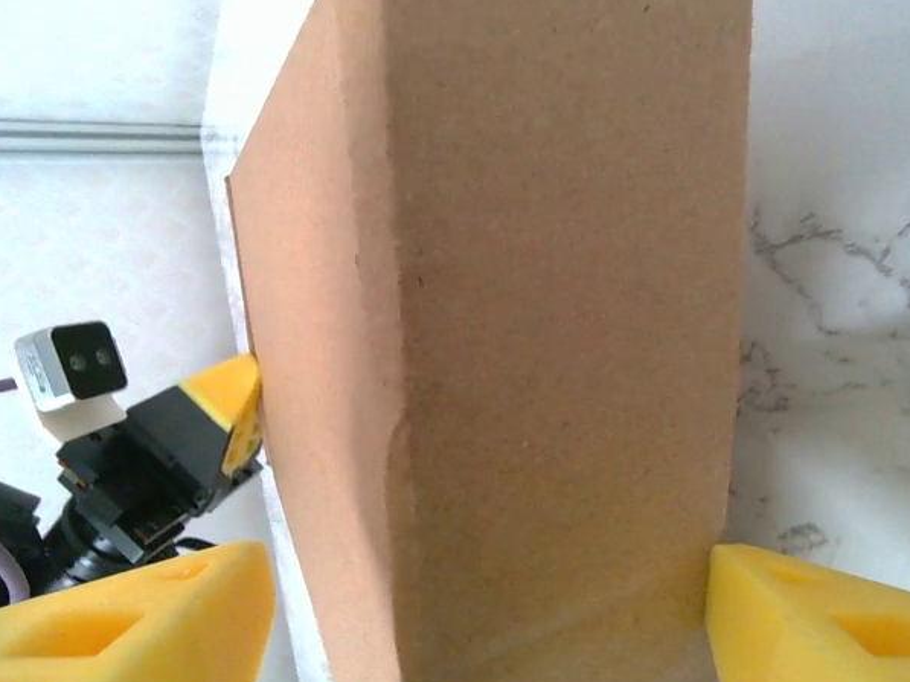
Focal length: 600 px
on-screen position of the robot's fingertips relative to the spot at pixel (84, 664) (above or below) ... above
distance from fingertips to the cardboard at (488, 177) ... 6.0 centimetres
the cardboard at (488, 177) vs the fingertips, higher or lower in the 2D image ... higher
